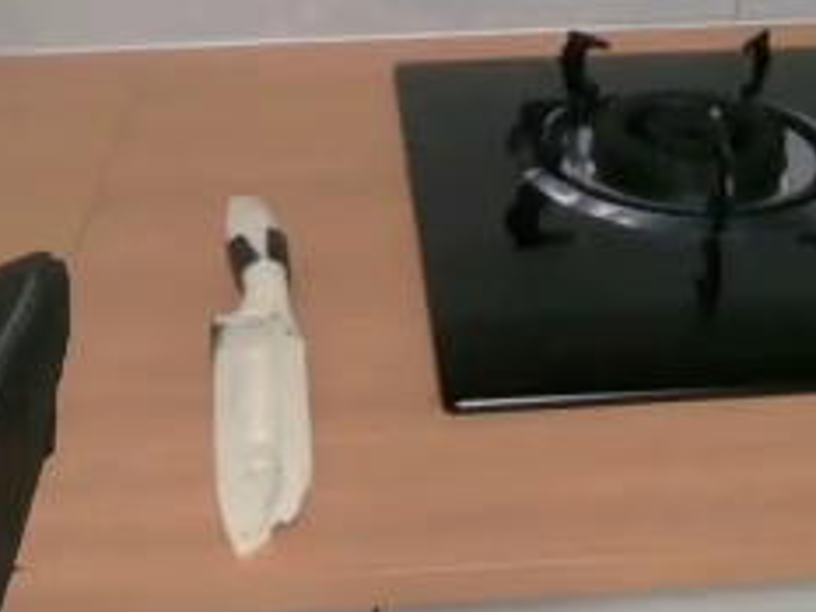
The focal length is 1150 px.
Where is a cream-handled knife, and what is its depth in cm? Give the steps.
Location: (260, 386)
Edges: (215, 375), (306, 375)
Size in the image = 306 − 215 = 91 px
Actual size ≈ 4.0 cm
Distance = focal length × actual size / size in the image = 1150 × 4.0 / 91 = 50.5 cm
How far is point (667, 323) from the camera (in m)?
0.551
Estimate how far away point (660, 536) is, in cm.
45.9
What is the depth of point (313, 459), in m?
0.485
